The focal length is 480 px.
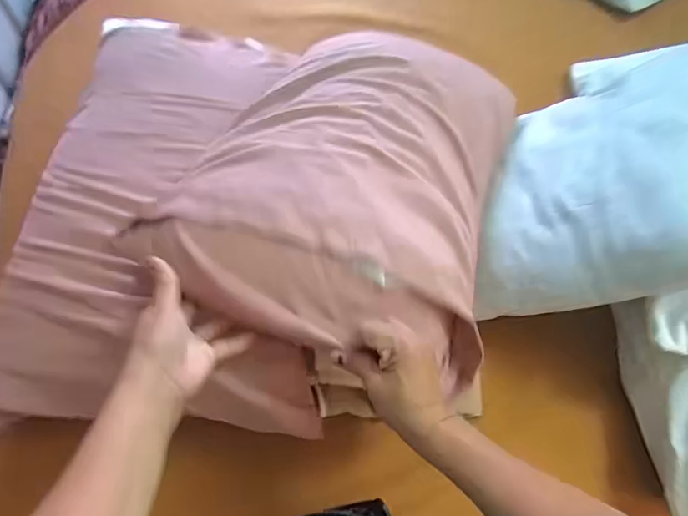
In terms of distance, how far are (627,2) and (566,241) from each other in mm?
824

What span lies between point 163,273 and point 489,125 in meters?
0.554

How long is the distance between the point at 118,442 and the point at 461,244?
41.0cm

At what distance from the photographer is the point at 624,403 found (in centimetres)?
68.0

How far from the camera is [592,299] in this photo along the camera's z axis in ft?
2.004

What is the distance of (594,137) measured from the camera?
650 mm

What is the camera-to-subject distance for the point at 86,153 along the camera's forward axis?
2.256 ft

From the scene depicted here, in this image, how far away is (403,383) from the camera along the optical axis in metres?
0.414

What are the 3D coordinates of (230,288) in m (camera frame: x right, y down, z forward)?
(-0.118, 0.032, 0.496)

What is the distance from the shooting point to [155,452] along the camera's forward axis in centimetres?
35.8

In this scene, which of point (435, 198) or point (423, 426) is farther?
point (435, 198)

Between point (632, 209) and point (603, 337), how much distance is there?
0.216 metres

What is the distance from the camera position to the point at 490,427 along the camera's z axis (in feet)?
2.220

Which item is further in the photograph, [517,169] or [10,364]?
[517,169]

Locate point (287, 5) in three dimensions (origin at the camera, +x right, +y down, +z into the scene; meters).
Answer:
(-0.144, -0.644, 1.217)

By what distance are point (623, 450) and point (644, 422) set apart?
4.9cm

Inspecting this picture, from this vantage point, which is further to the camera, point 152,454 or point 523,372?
point 523,372

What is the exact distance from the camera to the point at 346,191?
0.560 meters

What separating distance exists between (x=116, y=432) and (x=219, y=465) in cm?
22.8

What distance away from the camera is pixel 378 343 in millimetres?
430

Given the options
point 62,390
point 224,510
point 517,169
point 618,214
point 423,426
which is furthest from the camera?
point 517,169

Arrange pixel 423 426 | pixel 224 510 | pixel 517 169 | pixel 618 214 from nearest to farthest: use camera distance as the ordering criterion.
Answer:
1. pixel 423 426
2. pixel 224 510
3. pixel 618 214
4. pixel 517 169

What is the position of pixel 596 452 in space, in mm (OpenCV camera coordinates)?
(344, 266, 650)
